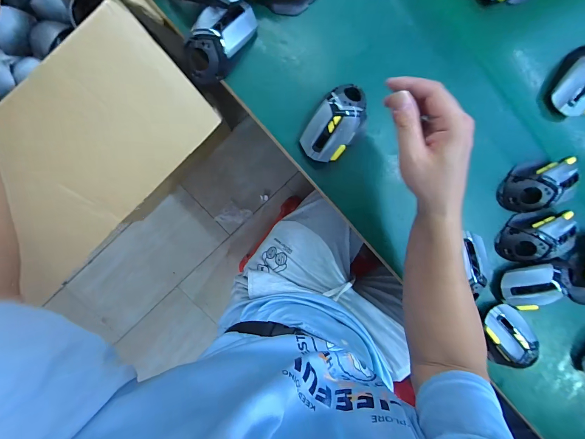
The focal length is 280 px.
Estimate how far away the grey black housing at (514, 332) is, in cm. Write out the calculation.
Edges: (510, 306), (510, 367)
Real size ≈ 9.6 cm
Size in pixels = 367 − 306 = 61 px
Depth = focal length × real size ÷ size in pixels = 280 × 9.6 ÷ 61 = 44.1 cm
